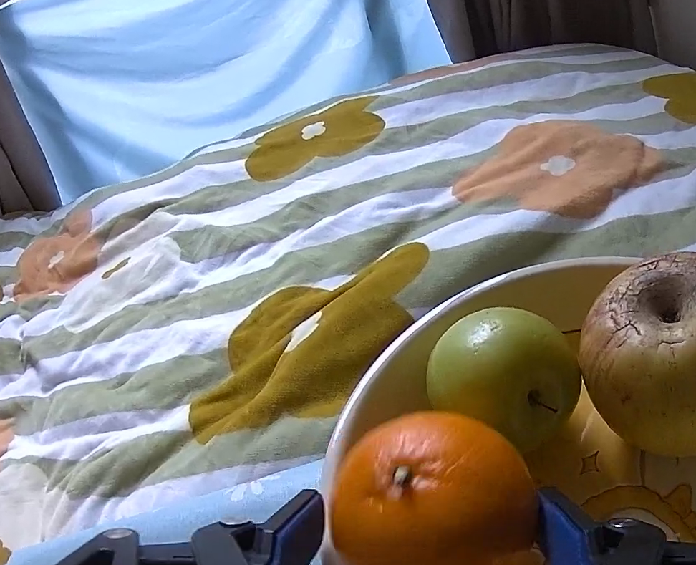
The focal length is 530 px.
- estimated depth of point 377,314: 54 centimeters.
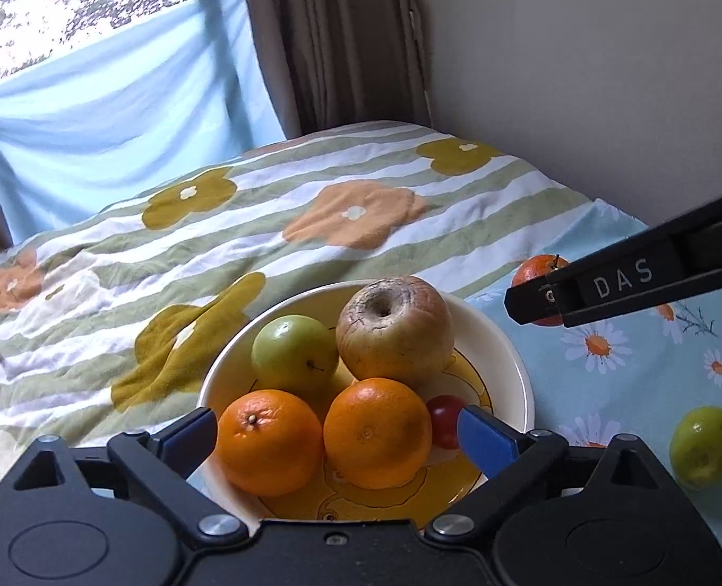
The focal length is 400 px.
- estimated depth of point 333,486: 21 centimeters.
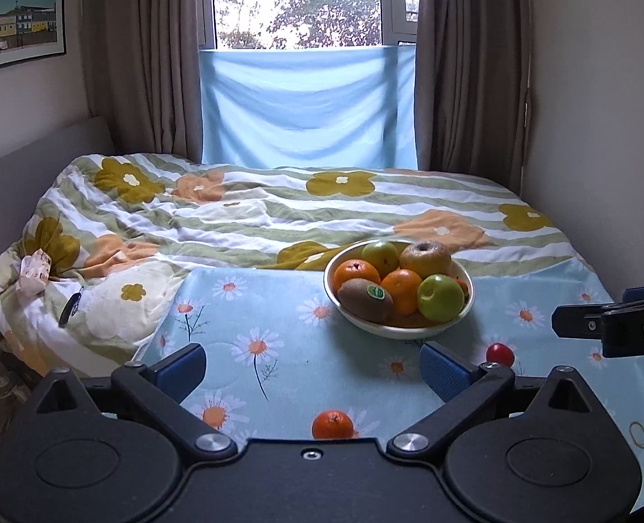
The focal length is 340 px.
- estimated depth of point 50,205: 89 centimeters.
